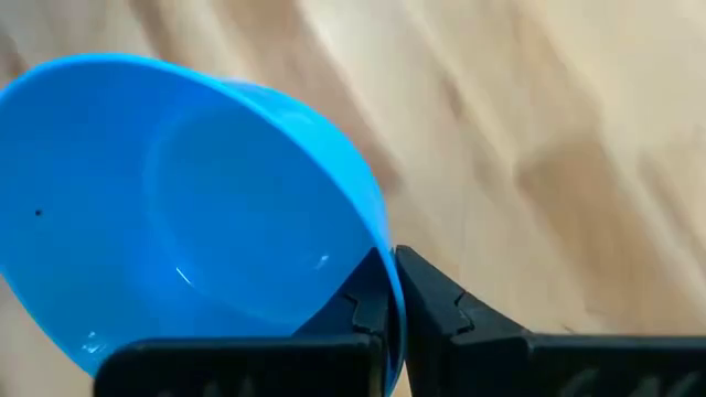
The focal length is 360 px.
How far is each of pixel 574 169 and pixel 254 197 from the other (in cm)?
13.4

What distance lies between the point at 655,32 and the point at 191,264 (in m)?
0.209

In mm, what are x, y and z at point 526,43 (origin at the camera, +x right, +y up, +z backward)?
(75, 70, -158)

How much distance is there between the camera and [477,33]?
0.537 feet

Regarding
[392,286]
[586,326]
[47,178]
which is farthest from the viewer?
[586,326]

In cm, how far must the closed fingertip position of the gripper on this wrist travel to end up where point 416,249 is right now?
6.5

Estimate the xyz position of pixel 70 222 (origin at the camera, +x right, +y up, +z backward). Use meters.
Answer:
(-0.094, -0.007, -0.114)

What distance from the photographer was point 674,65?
0.145 metres

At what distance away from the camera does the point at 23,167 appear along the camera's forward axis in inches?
3.95

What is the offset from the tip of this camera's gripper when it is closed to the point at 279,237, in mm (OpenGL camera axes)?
(-40, 5, -20)

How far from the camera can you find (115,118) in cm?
10.8

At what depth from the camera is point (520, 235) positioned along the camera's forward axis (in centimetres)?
16.0

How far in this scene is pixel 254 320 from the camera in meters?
0.136

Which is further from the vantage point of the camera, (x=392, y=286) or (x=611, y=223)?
(x=611, y=223)

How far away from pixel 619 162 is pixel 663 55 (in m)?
0.046

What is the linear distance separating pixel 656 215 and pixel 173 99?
18.9 cm

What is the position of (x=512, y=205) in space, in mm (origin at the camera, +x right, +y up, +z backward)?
(69, -3, -161)

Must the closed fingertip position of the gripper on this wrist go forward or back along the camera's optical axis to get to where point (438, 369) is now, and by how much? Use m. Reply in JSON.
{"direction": "back", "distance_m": 0.046}

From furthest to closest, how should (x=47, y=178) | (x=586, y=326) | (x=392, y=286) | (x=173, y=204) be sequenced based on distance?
(x=586, y=326) > (x=173, y=204) > (x=47, y=178) > (x=392, y=286)

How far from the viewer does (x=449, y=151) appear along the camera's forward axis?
0.167 meters

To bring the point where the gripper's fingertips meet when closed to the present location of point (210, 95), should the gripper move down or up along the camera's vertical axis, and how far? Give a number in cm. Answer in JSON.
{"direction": "up", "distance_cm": 5.2}

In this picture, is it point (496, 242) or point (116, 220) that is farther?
point (496, 242)

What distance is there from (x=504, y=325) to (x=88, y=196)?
0.129 metres

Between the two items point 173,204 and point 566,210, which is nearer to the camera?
point 173,204

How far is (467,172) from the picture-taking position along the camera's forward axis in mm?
165

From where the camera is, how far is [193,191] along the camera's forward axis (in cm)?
12.8

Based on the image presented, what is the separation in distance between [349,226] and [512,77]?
0.342 ft
